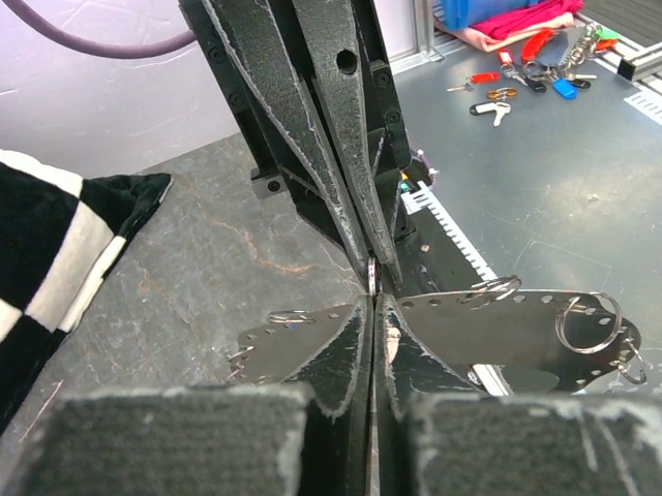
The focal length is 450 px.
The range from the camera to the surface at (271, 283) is 566 millimetres.
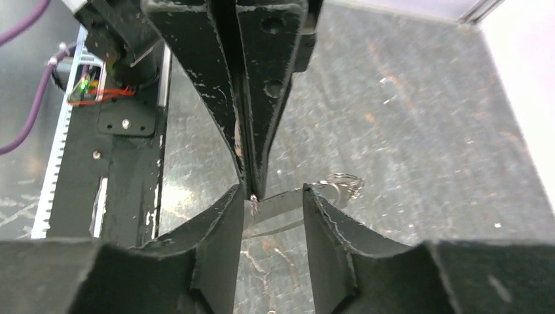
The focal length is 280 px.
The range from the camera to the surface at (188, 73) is 114 millimetres.
